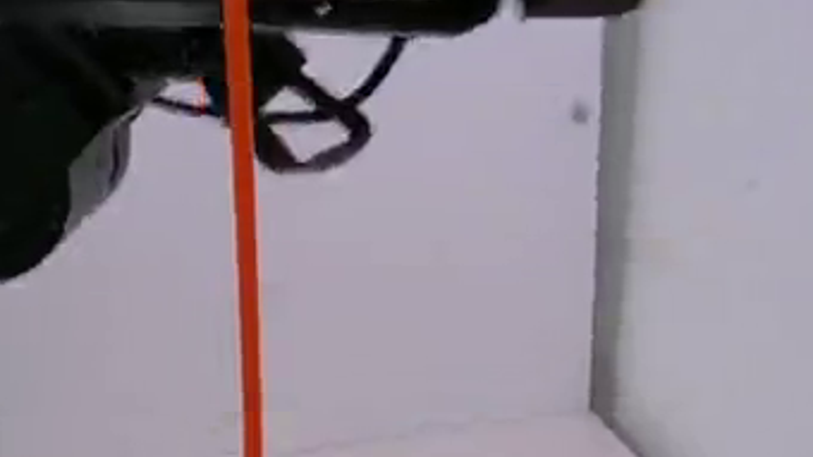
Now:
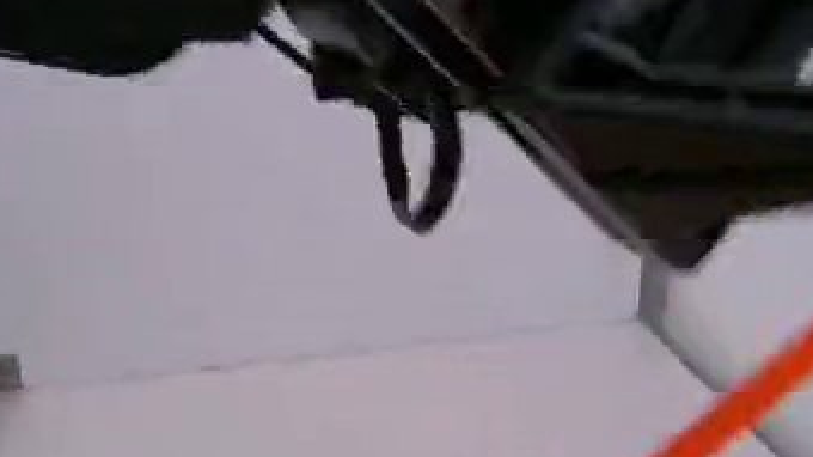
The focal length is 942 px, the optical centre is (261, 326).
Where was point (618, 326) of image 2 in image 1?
[570, 417]
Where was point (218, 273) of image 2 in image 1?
[175, 375]
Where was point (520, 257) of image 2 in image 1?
[472, 353]
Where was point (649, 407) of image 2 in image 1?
out of view
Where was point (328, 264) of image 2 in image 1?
[284, 363]
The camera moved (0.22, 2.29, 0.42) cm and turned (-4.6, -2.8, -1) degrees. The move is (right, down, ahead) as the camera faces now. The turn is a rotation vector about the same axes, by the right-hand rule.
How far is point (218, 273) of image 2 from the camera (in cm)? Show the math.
Same point in image 1: (175, 375)
Lens distortion: small
With the camera's turn undone = (175, 375) rotated by (4.6, 2.8, 1) degrees = (221, 298)
Shift in y = 298 - 273 = 25 px
Pixels from centre = 298 - 326 = -28 px
Depth = (focal length * move down - pixels from centre * move ahead) / shift = (942 * 2.29 - (-28) * 0.42) / 25 = (2157.18 - (-11.76)) / 25 = 2168.94 / 25 = 86.8 cm
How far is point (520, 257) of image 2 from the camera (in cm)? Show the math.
Same point in image 1: (472, 353)
Lens distortion: small
With the camera's turn undone = (472, 353) rotated by (4.6, 2.8, 1) degrees = (521, 281)
Shift in y = 281 - 257 = 24 px
Pixels from centre = 281 - 326 = -45 px
Depth = (focal length * move down - pixels from centre * move ahead) / shift = (942 * 2.29 - (-45) * 0.42) / 24 = (2157.18 - (-18.9)) / 24 = 2176.08 / 24 = 90.7 cm
